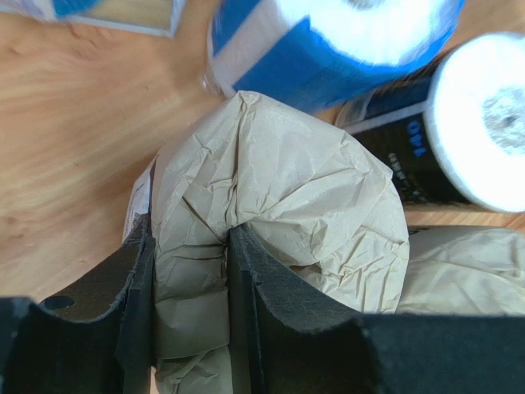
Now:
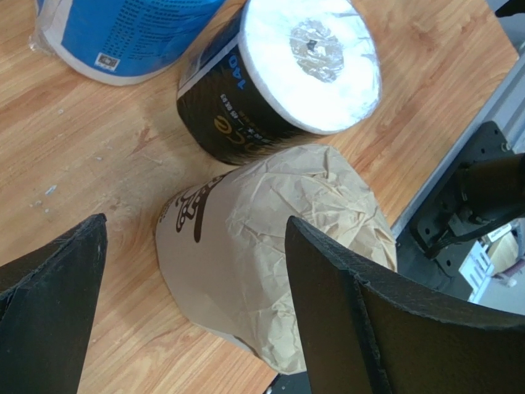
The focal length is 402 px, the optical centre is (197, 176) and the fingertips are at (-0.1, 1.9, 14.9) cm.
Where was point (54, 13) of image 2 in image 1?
[235, 65]
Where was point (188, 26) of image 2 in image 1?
[370, 88]
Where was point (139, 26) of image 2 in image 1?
[323, 90]
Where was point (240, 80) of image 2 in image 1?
[418, 148]
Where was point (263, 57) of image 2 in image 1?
[450, 129]
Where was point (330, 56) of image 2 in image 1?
out of view
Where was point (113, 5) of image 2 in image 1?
[305, 74]
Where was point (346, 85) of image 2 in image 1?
out of view
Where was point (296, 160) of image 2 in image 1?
[481, 251]
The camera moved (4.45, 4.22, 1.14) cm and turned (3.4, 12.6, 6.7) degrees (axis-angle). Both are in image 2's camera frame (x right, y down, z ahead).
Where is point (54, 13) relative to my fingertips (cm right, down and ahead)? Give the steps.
In image 1: (235, 65)
Lens distortion: small
Corrected for the turn = (235, 65) rotated by (-3.4, -12.6, -6.7) degrees = (135, 91)
Parallax in x = 135 - 54 = 81 px
Pixels from centre = 135 - 197 = -62 px
Depth = (focal length * move right - pixels from centre * move ahead) / parallax = (402 * 4.45 - (-62) * 1.14) / 81 = (1788.9 - (-70.68)) / 81 = 1859.58 / 81 = 23.0 cm
Right of the camera = (x - centre x) * depth / focal length = (54 - 197) * 23.0 / 402 = -8.2 cm
Down from the camera = (y - centre y) * depth / focal length = (13 - 176) * 23.0 / 402 = -9.3 cm
Offset = (right, down, depth) - fingertips = (-8.2, -9.3, 23.0) - (-0.1, 1.9, 14.9) = (-8.1, -11.2, 8.1) cm
If I closed now, would that point be between the fingertips? no
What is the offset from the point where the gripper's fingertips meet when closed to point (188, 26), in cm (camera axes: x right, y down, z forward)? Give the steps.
In image 1: (370, 88)
Lens distortion: small
Corrected for the turn = (370, 88) rotated by (-3.4, -12.6, -6.7) degrees = (263, 104)
Parallax in y = 104 - 26 = 78 px
Pixels from centre = 104 - 176 = -72 px
Depth = (focal length * move down - pixels from centre * move ahead) / parallax = (402 * 4.22 - (-72) * 1.14) / 78 = (1696.44 - (-82.08)) / 78 = 1778.52 / 78 = 22.8 cm
Right of the camera = (x - centre x) * depth / focal length = (188 - 197) * 22.8 / 402 = -0.5 cm
Down from the camera = (y - centre y) * depth / focal length = (26 - 176) * 22.8 / 402 = -8.5 cm
Offset = (right, down, depth) - fingertips = (-0.5, -8.5, 22.8) - (-0.1, 1.9, 14.9) = (-0.4, -10.4, 7.9) cm
If I closed now, would that point be between the fingertips? no
